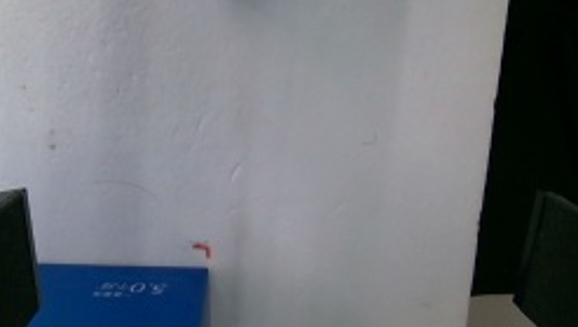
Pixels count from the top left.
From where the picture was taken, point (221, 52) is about 24.8 centimeters away.
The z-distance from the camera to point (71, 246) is 25.6 centimeters.
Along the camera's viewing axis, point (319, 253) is 27.2 centimeters out.
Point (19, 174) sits 24.7 centimeters from the camera.
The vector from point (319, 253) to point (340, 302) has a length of 3.1 centimeters.
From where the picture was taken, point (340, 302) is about 27.8 centimeters away.
